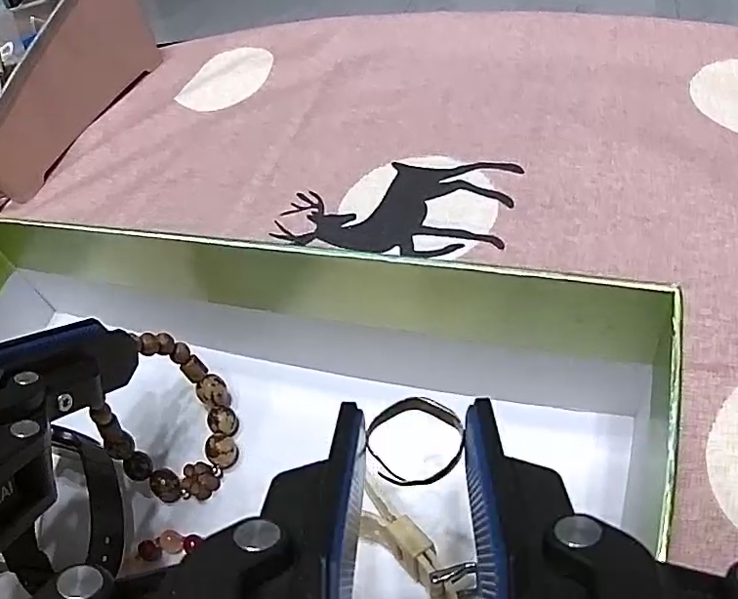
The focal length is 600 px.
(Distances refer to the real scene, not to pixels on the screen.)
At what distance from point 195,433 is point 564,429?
136 mm

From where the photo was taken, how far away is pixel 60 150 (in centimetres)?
37.3

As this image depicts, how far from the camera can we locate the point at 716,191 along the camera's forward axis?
9.17 inches

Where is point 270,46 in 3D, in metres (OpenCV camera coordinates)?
(-0.071, -0.174, 0.388)

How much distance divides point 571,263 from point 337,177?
12.5 centimetres

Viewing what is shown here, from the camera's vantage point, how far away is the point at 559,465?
0.18 metres

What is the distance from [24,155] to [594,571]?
1.318 ft

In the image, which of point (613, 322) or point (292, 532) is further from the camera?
point (613, 322)

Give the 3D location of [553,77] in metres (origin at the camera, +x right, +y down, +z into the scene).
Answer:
(0.100, -0.122, 0.303)

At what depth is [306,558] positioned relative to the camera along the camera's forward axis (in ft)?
0.26

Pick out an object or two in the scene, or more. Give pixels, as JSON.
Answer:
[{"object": "bracelet", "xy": [214, 415]}]

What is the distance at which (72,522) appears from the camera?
209 millimetres

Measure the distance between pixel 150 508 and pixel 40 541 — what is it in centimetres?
5.8

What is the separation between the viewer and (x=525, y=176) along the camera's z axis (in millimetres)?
265

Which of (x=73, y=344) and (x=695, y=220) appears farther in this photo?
(x=695, y=220)

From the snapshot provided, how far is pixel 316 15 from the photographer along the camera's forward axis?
1.38 m

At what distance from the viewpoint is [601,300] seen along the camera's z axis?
0.462 feet

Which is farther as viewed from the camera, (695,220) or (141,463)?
(695,220)
